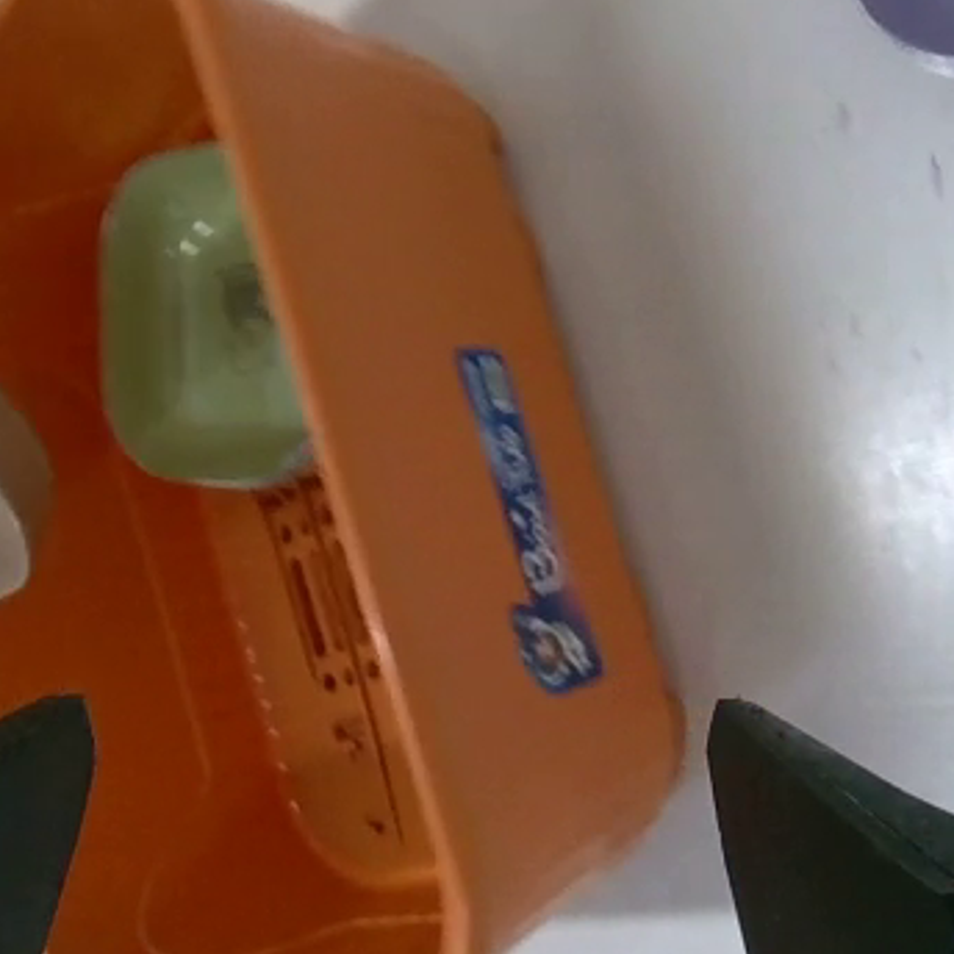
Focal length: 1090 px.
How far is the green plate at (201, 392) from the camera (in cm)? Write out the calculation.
True span ≈ 14.9 cm
Edges: (130, 170), (228, 485)
Apparent span = √((228 - 130)² + (485 - 170)²) = 330 px
Depth = focal length × true span / apparent span = 1090 × 14.9 / 330 = 49.2 cm
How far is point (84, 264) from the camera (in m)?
0.527
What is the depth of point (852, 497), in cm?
37.0
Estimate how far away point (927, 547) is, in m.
0.356
